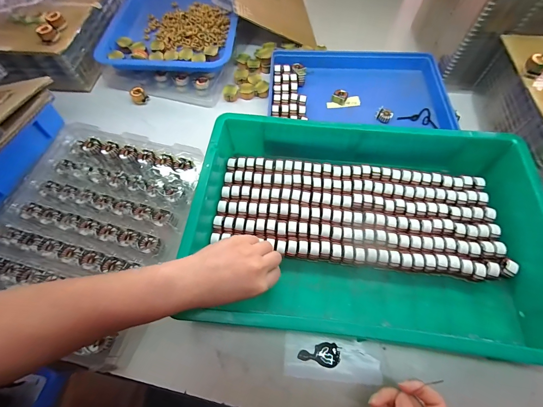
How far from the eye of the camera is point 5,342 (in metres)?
0.195

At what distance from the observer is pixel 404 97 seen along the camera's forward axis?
1.709ft

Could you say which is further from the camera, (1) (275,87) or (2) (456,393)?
(1) (275,87)

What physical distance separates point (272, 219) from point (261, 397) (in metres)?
0.213

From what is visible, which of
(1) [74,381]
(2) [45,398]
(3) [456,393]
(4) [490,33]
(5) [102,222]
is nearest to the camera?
(3) [456,393]

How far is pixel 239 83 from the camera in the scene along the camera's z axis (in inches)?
21.21

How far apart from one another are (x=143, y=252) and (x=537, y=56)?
2.008 feet

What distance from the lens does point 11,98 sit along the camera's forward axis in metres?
0.410

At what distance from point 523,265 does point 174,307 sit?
0.417 m

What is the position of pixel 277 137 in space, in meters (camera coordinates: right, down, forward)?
(0.010, -0.107, 0.434)

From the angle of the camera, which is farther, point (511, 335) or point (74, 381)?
point (74, 381)

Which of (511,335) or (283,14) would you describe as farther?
(283,14)

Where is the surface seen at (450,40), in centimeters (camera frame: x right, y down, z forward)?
(34.0, -31.1, 51.0)

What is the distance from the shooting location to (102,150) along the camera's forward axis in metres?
0.425

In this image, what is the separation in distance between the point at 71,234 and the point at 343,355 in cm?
39.8

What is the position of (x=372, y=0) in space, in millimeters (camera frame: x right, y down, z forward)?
(275, -553, 727)

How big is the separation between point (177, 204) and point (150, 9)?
563 mm

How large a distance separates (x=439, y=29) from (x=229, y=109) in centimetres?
45.1

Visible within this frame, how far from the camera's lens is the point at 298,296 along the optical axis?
1.162ft

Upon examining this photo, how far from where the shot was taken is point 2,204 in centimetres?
39.2

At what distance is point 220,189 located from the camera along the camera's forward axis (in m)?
0.400

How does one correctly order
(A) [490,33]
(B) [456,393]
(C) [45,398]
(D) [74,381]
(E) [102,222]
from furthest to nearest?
1. (D) [74,381]
2. (C) [45,398]
3. (A) [490,33]
4. (E) [102,222]
5. (B) [456,393]

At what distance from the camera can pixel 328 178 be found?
16.15 inches
